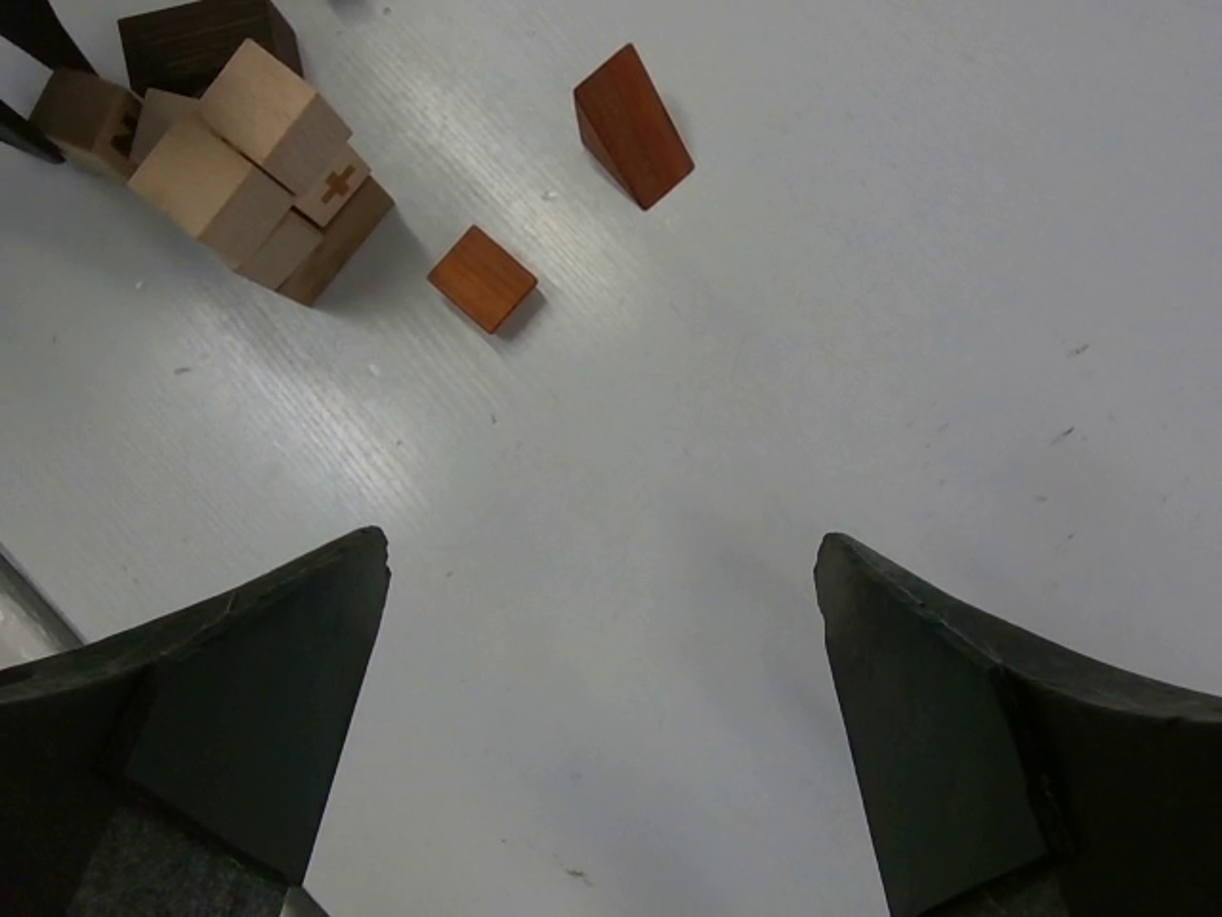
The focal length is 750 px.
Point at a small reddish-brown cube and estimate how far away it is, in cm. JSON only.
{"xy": [482, 279], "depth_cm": 30.3}
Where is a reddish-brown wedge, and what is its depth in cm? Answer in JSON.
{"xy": [631, 125], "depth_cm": 29.7}
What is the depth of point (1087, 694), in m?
0.071
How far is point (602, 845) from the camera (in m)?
0.315
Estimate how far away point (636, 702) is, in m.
0.316
